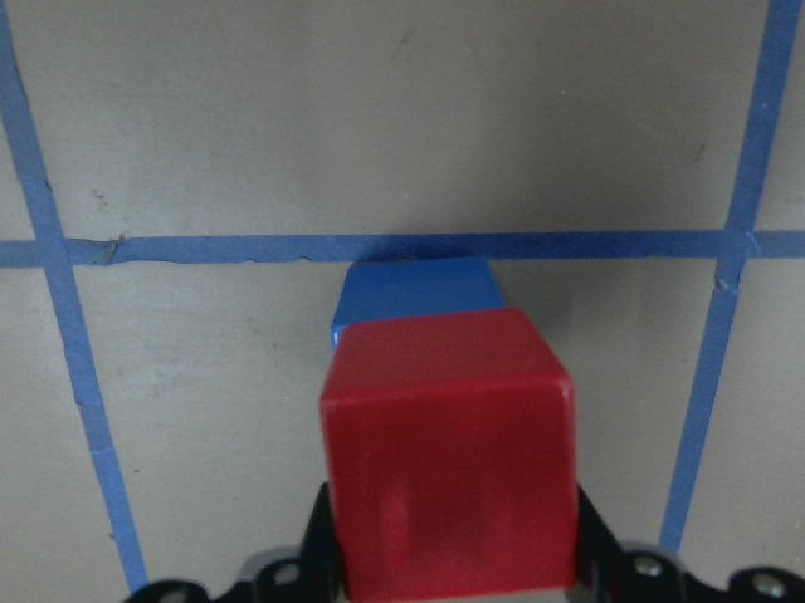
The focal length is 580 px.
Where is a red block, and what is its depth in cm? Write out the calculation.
Pixel: (447, 457)
Endpoints: (328, 466), (574, 445)
Size in pixels = √((574 - 328)² + (466 - 445)²) = 247 px
True size ≈ 5.1 cm
Depth = focal length · true size / size in pixels = 580 · 5.1 / 247 = 12.0 cm
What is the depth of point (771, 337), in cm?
21.7
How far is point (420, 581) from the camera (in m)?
0.13
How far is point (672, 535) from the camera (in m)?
0.26
